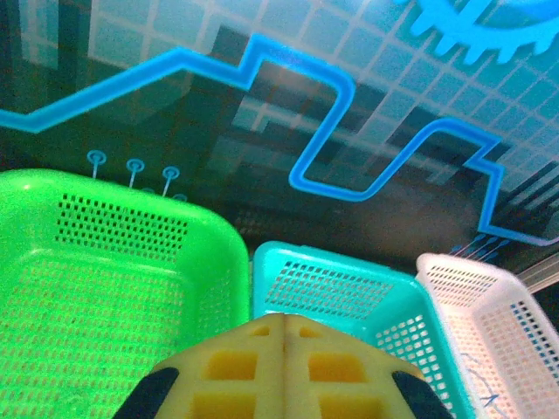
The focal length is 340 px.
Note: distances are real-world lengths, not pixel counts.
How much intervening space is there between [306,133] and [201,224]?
15.5 centimetres

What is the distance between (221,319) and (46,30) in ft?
0.94

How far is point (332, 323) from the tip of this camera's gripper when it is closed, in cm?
41.9

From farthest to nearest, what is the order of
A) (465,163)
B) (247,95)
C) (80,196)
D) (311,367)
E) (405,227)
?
(405,227)
(465,163)
(80,196)
(247,95)
(311,367)

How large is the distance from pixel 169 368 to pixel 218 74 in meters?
0.28

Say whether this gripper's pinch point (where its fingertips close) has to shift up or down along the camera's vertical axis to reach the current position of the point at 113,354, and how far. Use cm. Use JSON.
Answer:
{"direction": "down", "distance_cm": 11.3}

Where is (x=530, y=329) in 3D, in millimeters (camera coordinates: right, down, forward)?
(424, 204, 568)

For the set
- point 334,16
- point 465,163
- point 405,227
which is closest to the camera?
point 334,16

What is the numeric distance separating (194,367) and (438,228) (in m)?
0.56

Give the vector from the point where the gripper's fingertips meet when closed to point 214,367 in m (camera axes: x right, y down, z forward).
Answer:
(-0.015, -0.001, -0.023)

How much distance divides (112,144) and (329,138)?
0.729 feet

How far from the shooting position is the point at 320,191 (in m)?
0.43

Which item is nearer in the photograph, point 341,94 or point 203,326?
point 341,94

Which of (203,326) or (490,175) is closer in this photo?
(203,326)

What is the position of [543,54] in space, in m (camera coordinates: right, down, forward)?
(0.262, -0.153, 0.334)

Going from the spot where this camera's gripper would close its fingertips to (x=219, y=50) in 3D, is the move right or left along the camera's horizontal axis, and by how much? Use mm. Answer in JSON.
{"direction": "left", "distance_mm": 50}

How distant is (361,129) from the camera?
1.212 feet

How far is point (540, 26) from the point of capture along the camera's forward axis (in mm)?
310

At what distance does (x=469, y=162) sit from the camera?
1.446 feet

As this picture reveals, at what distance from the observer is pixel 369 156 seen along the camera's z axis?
1.322 feet

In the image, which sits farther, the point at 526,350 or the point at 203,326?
the point at 526,350

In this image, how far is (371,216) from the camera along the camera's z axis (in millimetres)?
498

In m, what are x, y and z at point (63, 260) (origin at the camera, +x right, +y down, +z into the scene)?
(-0.239, 0.057, 0.373)

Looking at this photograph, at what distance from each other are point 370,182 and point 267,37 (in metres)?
0.23

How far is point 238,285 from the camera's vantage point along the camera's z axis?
35.0 centimetres

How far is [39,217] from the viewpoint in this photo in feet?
1.11

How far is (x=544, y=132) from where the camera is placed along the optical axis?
1.373ft
